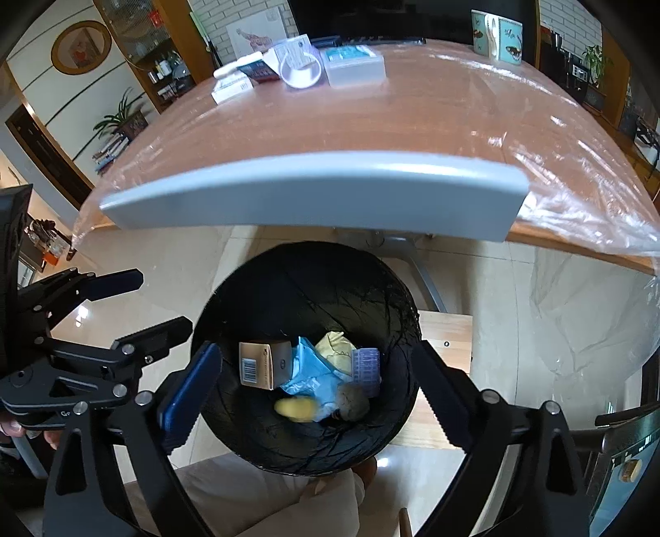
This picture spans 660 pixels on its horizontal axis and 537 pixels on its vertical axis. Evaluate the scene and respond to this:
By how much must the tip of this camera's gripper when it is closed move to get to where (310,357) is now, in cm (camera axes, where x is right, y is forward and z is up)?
(-1.1, 20.3, -7.0)

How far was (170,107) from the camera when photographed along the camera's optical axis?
0.36 meters

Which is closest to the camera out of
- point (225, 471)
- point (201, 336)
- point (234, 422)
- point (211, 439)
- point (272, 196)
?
point (272, 196)

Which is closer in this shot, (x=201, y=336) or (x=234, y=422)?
(x=234, y=422)

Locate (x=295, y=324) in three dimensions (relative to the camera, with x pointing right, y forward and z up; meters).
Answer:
(-0.035, 0.383, -0.071)

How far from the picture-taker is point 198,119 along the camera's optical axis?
0.764 feet

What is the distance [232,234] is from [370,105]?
118.5 cm

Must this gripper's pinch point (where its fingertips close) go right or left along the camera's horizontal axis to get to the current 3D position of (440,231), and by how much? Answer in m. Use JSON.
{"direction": "right", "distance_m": 0.054}

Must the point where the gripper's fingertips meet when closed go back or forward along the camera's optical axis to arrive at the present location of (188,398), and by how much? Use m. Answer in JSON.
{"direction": "back", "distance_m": 0.056}

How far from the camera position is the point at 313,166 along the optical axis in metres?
0.10

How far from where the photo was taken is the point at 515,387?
0.62 meters

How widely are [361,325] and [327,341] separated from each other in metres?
0.07

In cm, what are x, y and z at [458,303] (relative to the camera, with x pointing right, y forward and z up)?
(51.1, 82.0, -9.2)

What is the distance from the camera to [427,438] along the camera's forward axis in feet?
1.08

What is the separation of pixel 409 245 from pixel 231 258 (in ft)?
2.62

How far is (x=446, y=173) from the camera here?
0.259 feet

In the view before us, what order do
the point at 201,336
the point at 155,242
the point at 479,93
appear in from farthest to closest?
the point at 155,242
the point at 201,336
the point at 479,93

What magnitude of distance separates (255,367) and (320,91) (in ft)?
0.99

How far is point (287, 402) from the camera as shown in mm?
313

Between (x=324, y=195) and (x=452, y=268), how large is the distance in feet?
3.08

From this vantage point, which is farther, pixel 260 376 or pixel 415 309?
pixel 260 376

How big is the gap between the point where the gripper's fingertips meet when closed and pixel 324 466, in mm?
127

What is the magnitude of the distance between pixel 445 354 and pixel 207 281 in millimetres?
1054

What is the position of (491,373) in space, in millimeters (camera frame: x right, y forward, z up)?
(595, 678, -327)

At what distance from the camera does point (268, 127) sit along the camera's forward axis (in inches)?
6.42

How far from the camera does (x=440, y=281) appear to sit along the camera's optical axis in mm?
874

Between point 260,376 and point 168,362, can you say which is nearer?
point 260,376
